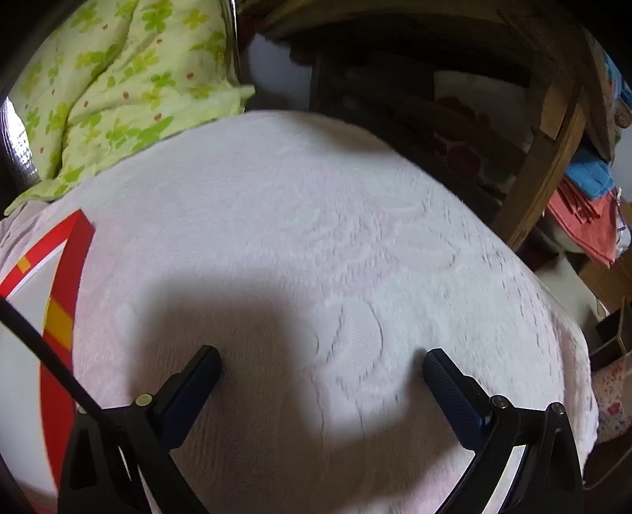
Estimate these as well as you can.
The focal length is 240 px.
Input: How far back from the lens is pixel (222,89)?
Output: 44.5 centimetres
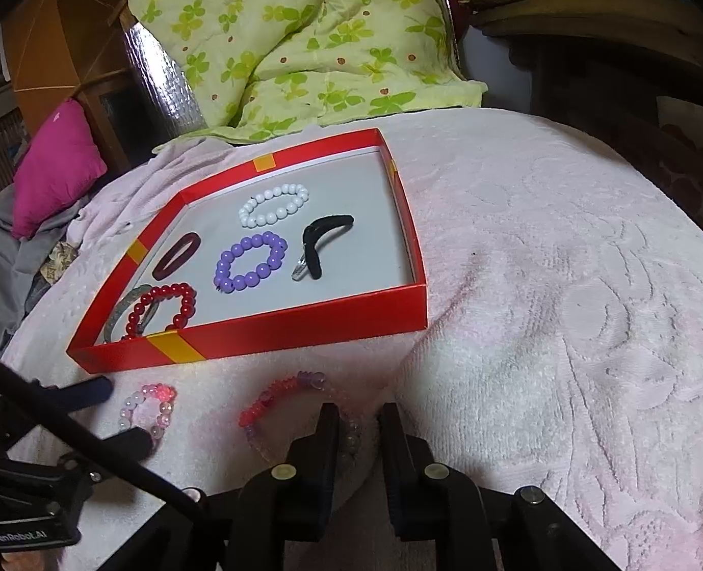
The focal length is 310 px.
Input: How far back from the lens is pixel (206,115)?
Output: 76.2 centimetres
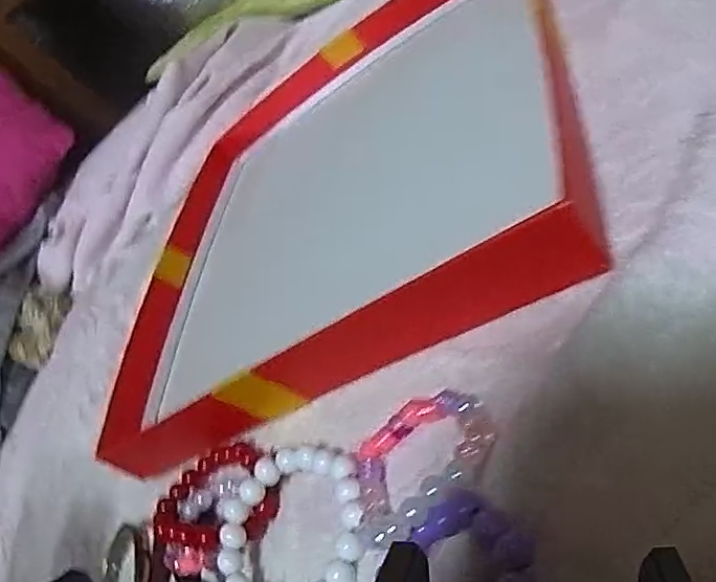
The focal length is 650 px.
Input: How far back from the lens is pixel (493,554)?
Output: 14.7 centimetres
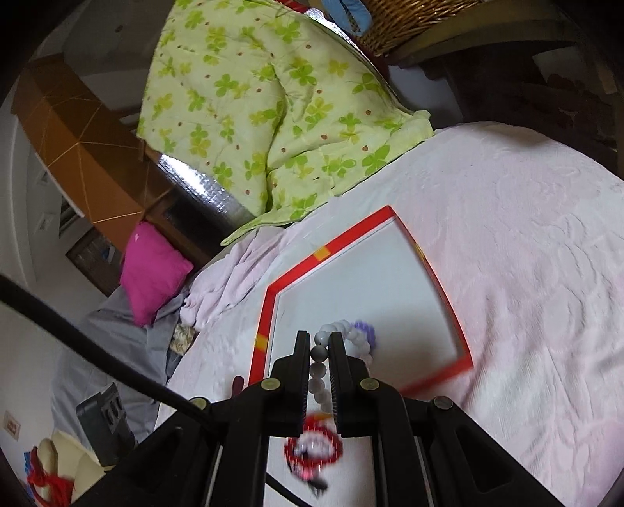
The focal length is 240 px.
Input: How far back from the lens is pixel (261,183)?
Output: 85.7 centimetres
